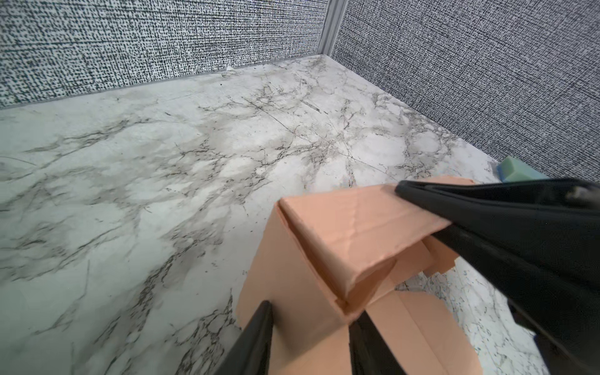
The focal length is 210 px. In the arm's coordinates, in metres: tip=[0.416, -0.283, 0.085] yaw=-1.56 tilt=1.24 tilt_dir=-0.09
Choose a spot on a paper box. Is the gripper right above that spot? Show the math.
Paper box: pixel (308, 275)
Where the gripper would land: (307, 313)
Error right in the picture ≈ -0.011 m
Error up in the picture ≈ 0.000 m
Picture right, in the arm's axes = (cos(yaw), sin(yaw)) = (cos(-1.56), sin(-1.56)) = (0.011, -1.000)
Picture up, in the arm's axes = (-sin(yaw), cos(yaw)) = (1.000, 0.011)
Move = error right · picture right + error up · picture up = -0.011 · (0.011, -1.000) + 0.000 · (1.000, 0.011) = (0.000, 0.011) m
Target = tip + move = (0.416, -0.283) + (0.000, 0.011) = (0.416, -0.272) m
Length of the move = √(0.000² + 0.011²) = 0.011 m
Lined up (within 0.02 m)? 0.011 < 0.02, so yes
